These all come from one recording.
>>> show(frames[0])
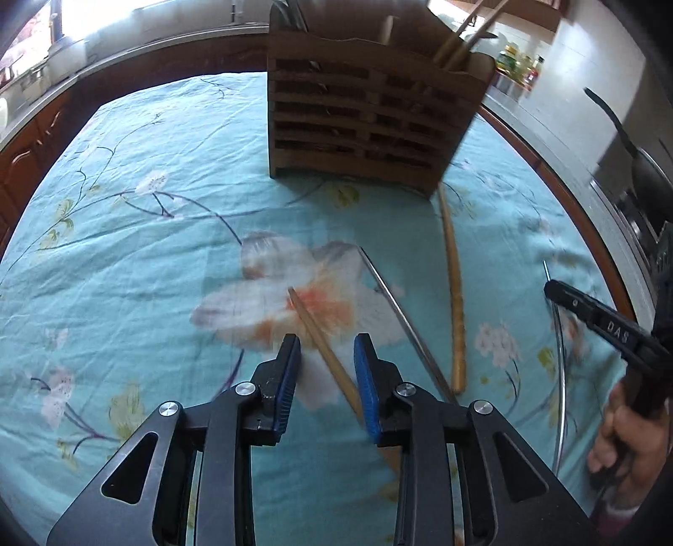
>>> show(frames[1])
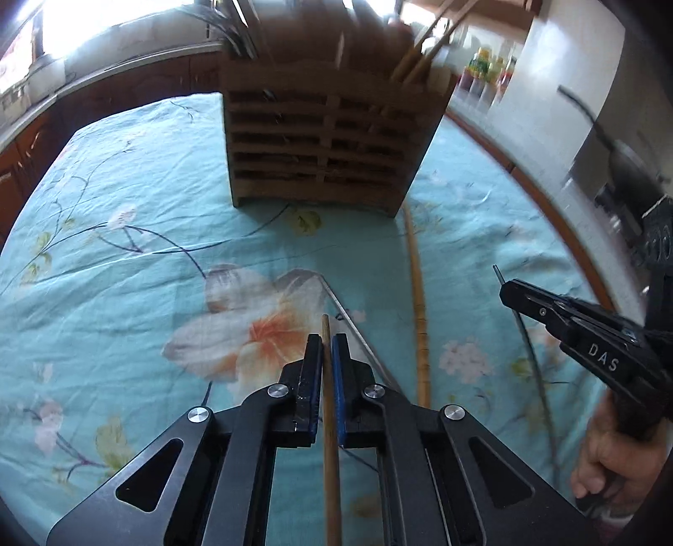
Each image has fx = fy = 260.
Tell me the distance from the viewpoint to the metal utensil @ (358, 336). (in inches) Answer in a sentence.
From where the picture was taken, the metal utensil @ (358, 336) is about 5.9 inches away.
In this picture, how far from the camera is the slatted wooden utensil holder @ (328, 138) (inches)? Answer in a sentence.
The distance between the camera and the slatted wooden utensil holder @ (328, 138) comes out to 6.1 inches.
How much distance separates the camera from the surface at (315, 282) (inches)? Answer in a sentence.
Along the camera's viewing axis, the surface at (315, 282) is 6.5 inches out.
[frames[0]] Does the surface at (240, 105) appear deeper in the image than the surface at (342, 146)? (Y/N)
Y
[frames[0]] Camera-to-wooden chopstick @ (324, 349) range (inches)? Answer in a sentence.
The wooden chopstick @ (324, 349) appears at a camera distance of 5.0 inches.
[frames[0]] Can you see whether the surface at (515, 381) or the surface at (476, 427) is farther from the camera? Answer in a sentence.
Of the surface at (515, 381) and the surface at (476, 427), the one farther from the camera is the surface at (515, 381).
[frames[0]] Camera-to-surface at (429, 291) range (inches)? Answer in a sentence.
Measured from the camera, the surface at (429, 291) is 6.1 inches away.
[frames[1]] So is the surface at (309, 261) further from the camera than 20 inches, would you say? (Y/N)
N
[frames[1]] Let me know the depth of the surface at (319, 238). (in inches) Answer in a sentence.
Relative to the camera, the surface at (319, 238) sits at a depth of 7.4 inches.
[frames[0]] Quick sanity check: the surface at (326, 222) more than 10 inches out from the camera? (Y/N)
N
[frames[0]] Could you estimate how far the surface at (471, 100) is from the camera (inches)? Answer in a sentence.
The camera sees the surface at (471, 100) at a depth of 4.9 inches.
